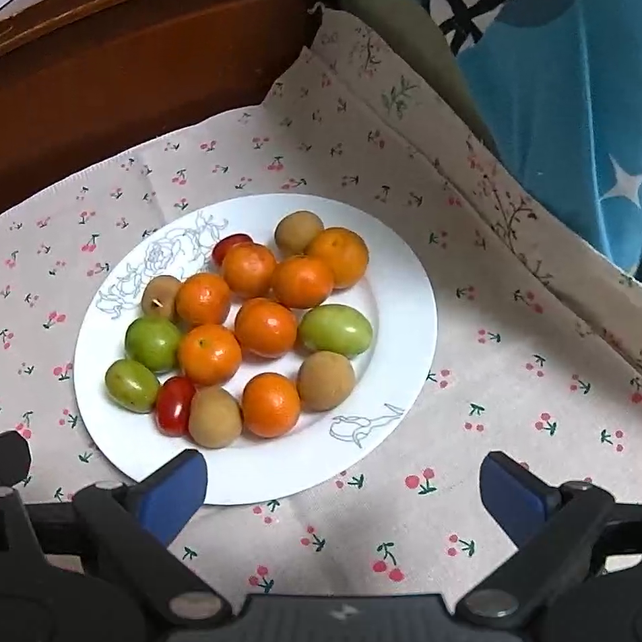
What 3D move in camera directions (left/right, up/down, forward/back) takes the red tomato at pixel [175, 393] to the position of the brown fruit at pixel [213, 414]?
23 mm right; 8 mm down; 14 mm back.
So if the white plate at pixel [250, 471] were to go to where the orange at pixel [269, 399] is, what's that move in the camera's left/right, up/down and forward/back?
9 mm right; 34 mm up; 1 mm back.
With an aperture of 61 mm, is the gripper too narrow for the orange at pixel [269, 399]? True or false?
False.
